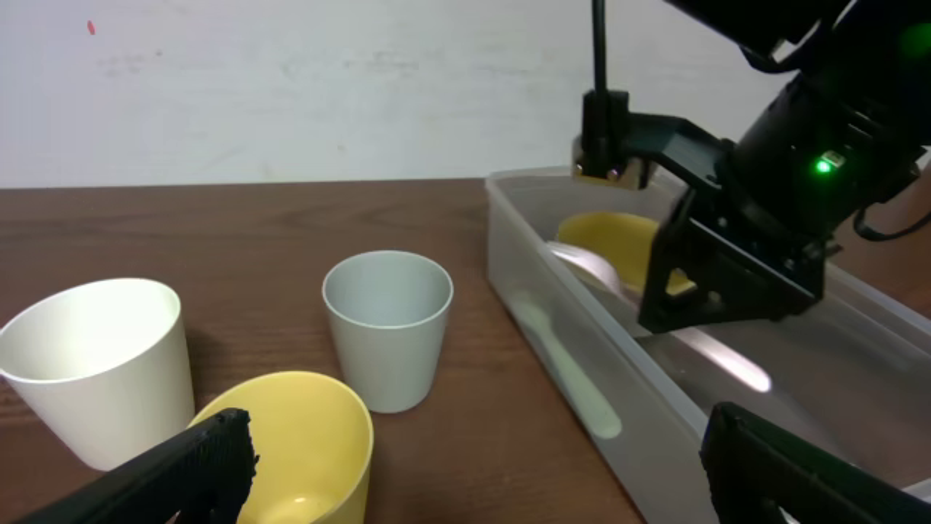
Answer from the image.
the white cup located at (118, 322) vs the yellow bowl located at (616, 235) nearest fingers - The white cup
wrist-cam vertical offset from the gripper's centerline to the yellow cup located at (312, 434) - 0.107m down
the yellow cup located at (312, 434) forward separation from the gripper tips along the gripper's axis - 0.101m
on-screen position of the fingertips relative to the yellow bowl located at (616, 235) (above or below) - Below
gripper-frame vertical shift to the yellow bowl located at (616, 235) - 0.092m down
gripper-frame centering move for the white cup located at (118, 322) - 0.203m left and 0.078m down
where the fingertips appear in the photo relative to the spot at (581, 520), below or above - Above
